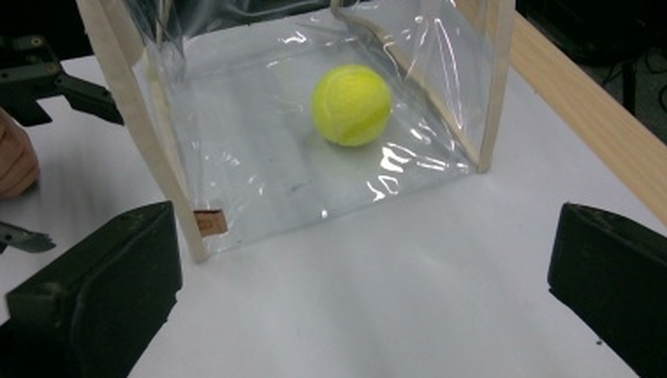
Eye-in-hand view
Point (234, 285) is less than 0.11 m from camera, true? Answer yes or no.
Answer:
No
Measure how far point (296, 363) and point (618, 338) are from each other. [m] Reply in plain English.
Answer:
I'd say 0.204 m.
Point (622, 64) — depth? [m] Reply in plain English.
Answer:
Depth: 1.407 m.
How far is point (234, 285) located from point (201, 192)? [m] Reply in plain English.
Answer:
I get 0.086 m.
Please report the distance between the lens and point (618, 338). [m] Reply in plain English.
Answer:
Estimated at 0.073 m.
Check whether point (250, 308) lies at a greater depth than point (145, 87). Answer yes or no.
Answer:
Yes
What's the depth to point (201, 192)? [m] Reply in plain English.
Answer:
Roughly 0.310 m from the viewpoint.
